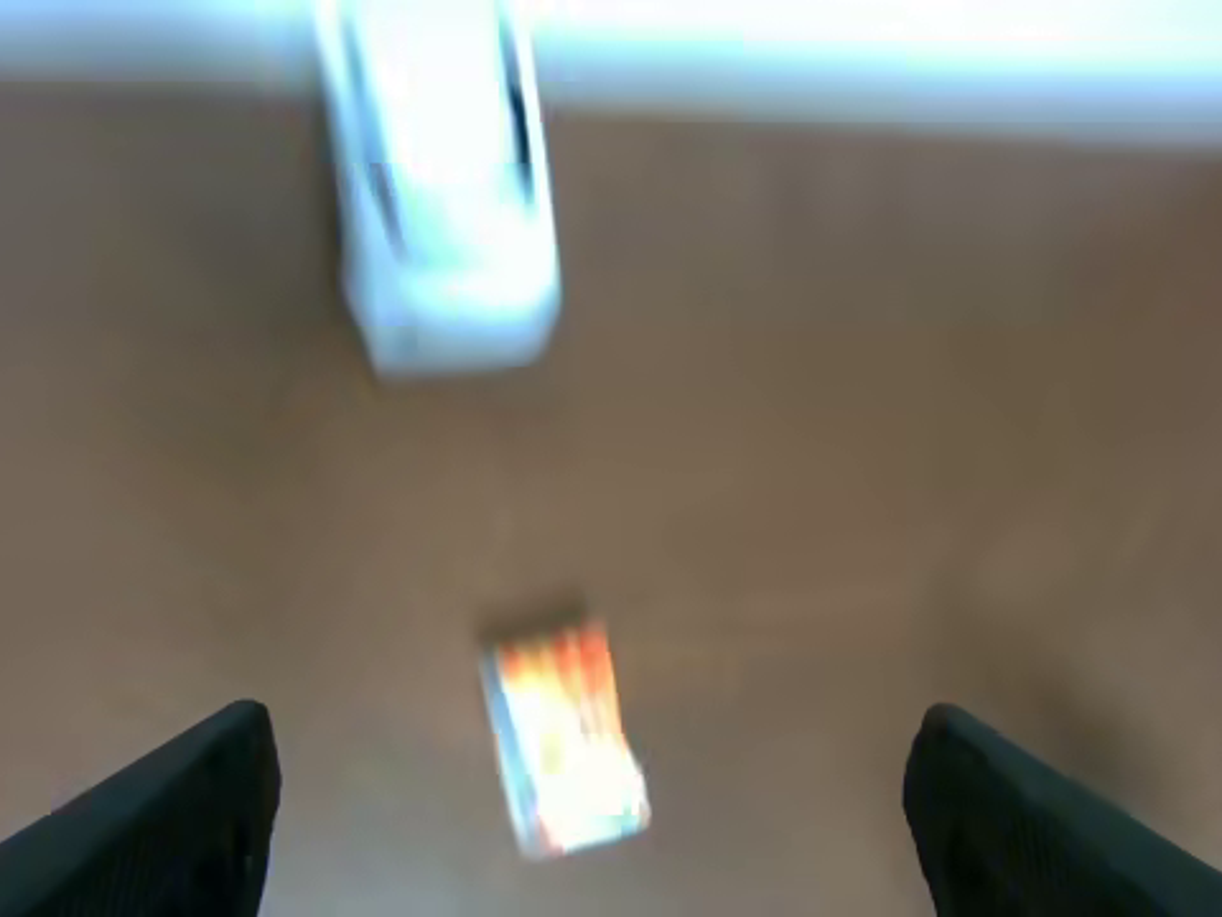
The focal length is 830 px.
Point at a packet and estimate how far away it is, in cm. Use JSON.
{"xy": [561, 739], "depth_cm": 32.1}
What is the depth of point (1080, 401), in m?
0.519
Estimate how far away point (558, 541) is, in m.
0.375
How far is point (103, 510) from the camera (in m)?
0.314
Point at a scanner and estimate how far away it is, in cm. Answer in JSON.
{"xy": [444, 217], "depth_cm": 32.8}
